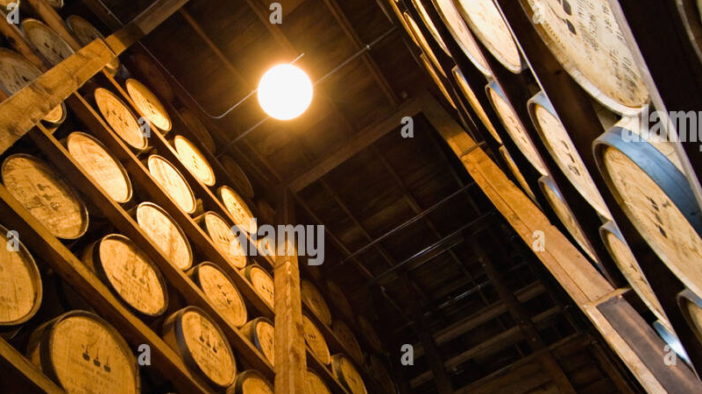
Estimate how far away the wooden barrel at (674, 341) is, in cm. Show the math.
Edges: (653, 322), (692, 367)
Actual size ≈ 30.9 cm
Apparent size = sqrt((692 - 653)^2 + (367 - 322)^2) = 60 px
Focal length ≈ 660 px
Distance = focal length * actual size / apparent size = 660 * 30.9 / 60 = 339.9 cm
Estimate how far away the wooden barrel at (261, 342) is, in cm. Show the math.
Edges: (242, 327), (273, 363)
Actual size ≈ 39.0 cm
Apparent size = sqrt((273 - 242)^2 + (363 - 327)^2) = 48 px
Distance = focal length * actual size / apparent size = 660 * 39.0 / 48 = 536.2 cm
